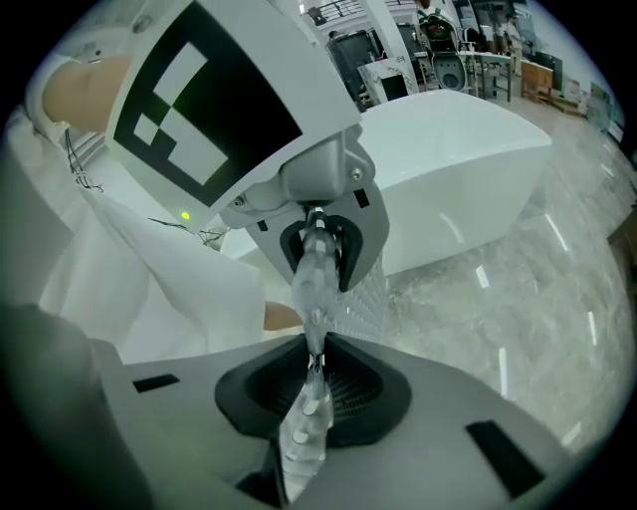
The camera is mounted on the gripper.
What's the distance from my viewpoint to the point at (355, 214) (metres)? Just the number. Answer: 0.111
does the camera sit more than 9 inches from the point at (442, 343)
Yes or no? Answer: yes
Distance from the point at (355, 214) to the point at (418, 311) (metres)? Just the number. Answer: 0.769
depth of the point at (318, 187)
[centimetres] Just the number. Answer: 9.0
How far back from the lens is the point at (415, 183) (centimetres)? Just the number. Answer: 31.6
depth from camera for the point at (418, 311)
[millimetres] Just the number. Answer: 646
